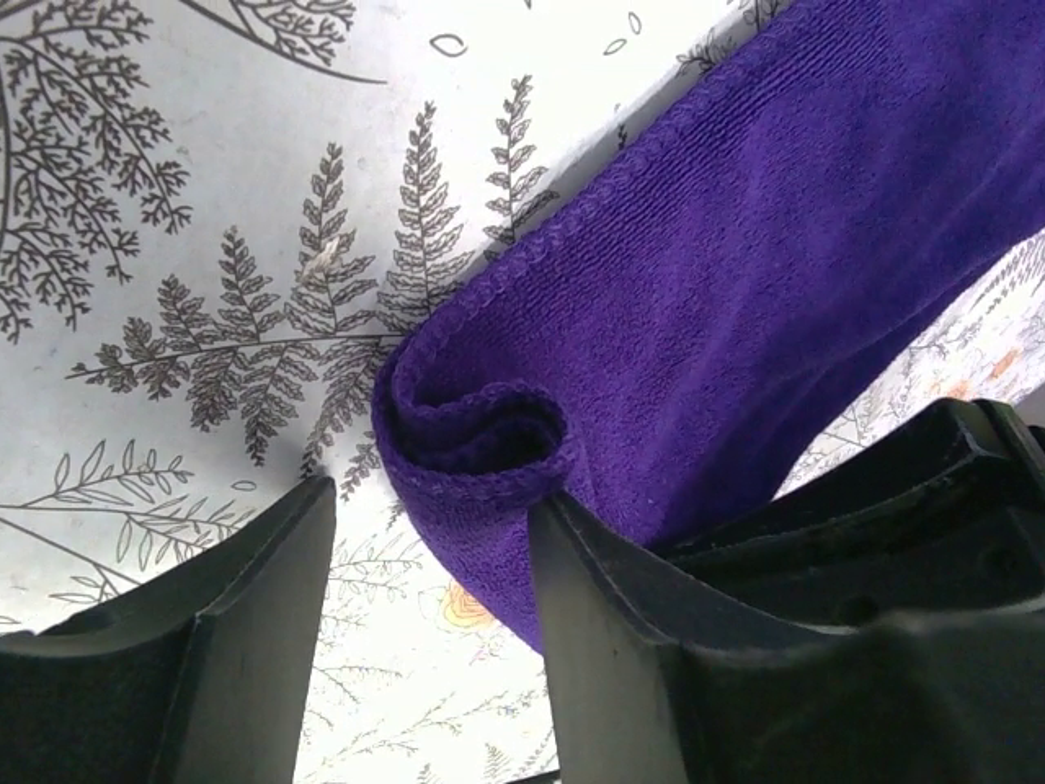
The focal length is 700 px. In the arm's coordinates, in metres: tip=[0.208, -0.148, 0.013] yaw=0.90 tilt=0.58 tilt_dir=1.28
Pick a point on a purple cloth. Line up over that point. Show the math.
Purple cloth: at (632, 371)
Spot straight below the gripper: (428, 491)
Gap right in the image: about 0.060 m
Gap up in the image: about 0.007 m
Image right, in the arm's axes = (cos(yaw), sin(yaw)) = (cos(0.90), sin(0.90)) = (0.622, 0.783)
Image up, in the arm's axes = (-sin(yaw), cos(yaw)) = (-0.783, 0.622)
Move = gap right * image right + gap up * image up = 0.060 * (0.622, 0.783) + 0.007 * (-0.783, 0.622) = (0.032, 0.051) m
New position = tip + move = (0.208, -0.148) + (0.032, 0.051) = (0.240, -0.097) m
Length of the move = sqrt(0.032^2 + 0.051^2) = 0.060 m
Lined up before the move (within 0.02 m)? 0.060 >= 0.02, so no
